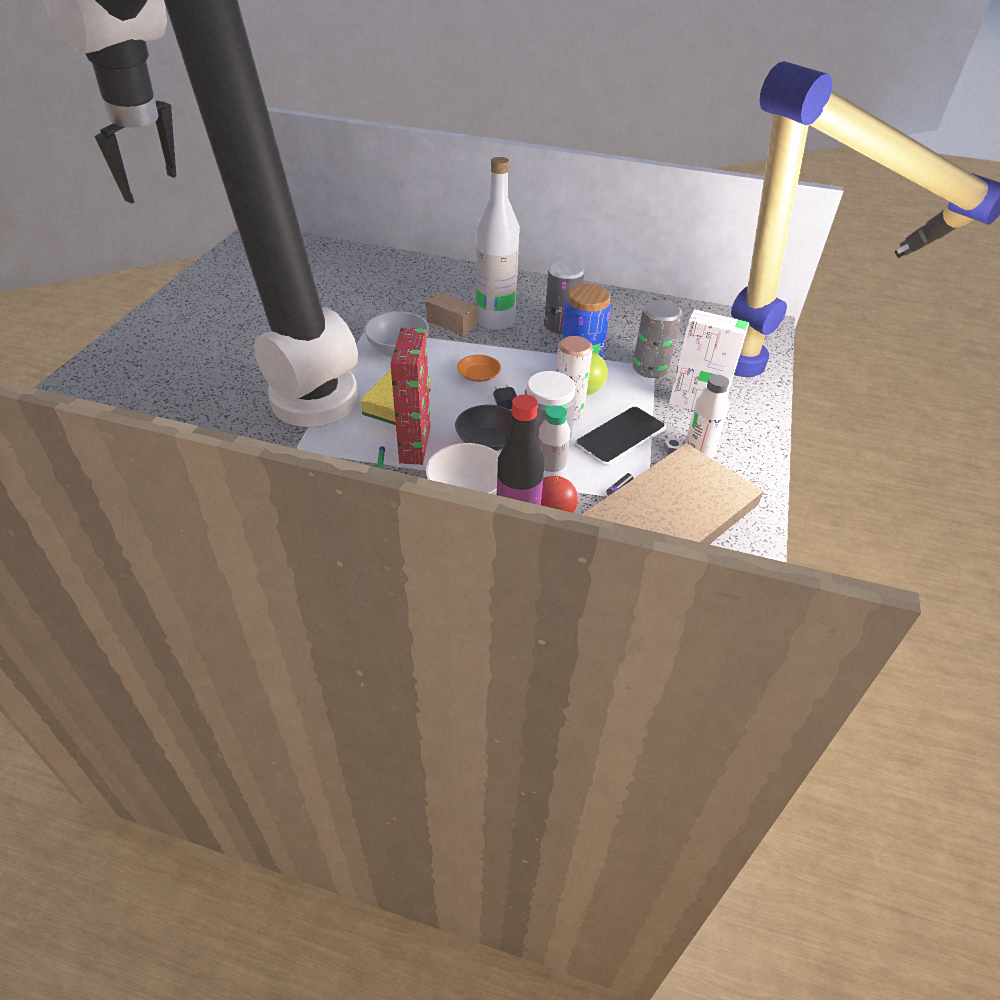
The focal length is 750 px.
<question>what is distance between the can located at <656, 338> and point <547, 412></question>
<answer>Just about 31.8 centimetres.</answer>
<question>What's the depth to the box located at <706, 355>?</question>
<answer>118.9 centimetres from the camera.</answer>
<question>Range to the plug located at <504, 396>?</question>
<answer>Somewhere near 124.1 centimetres.</answer>
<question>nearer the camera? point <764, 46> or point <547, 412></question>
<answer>Point <547, 412>.</answer>
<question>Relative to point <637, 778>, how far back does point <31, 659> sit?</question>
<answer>29.9 centimetres farther.</answer>
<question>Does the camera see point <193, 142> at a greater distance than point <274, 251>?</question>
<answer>yes</answer>
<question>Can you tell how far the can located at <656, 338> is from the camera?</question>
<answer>Depth: 126.8 centimetres.</answer>
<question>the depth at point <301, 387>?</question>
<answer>The depth is 113.9 centimetres.</answer>
